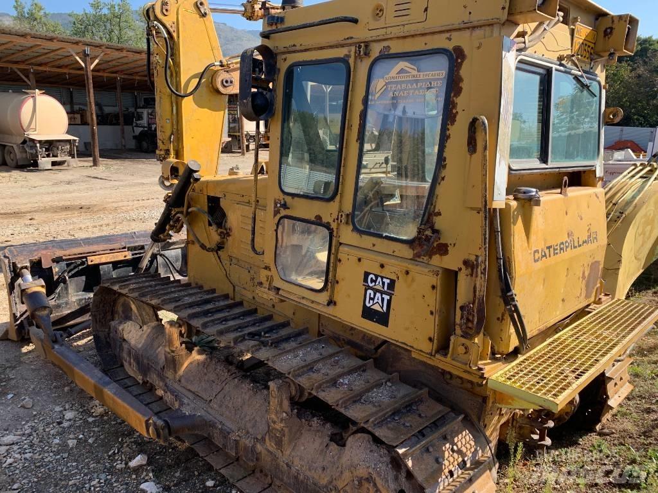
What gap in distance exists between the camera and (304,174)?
332 cm

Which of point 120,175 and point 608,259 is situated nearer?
point 608,259

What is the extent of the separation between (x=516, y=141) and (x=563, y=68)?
654 millimetres

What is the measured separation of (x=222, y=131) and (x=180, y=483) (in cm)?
322

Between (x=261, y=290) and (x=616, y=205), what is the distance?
3715 millimetres

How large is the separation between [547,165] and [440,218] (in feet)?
2.92

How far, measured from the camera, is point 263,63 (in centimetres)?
334

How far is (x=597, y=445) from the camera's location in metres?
4.20

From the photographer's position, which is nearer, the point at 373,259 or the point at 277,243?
the point at 373,259

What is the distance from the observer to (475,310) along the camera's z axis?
2.54 metres

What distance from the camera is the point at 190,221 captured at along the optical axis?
16.1ft

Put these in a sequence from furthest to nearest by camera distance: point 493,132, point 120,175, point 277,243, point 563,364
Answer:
1. point 120,175
2. point 277,243
3. point 563,364
4. point 493,132

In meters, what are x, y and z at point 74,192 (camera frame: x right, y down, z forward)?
(-7.39, -1.58, 15.41)

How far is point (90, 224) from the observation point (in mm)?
11344

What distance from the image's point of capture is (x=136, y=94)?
32.8m

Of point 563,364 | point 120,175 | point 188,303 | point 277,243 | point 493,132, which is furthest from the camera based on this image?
point 120,175

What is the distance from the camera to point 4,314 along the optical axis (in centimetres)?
662

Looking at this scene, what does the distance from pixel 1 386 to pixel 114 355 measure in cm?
101

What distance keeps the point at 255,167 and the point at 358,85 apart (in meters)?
1.07

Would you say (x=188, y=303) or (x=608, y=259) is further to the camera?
(x=608, y=259)

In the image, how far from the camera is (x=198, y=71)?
4.93 meters

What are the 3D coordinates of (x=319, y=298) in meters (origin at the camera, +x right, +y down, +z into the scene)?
(-0.06, 0.32, 3.23)

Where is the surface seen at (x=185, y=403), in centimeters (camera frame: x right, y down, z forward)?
(-112, 123, 414)
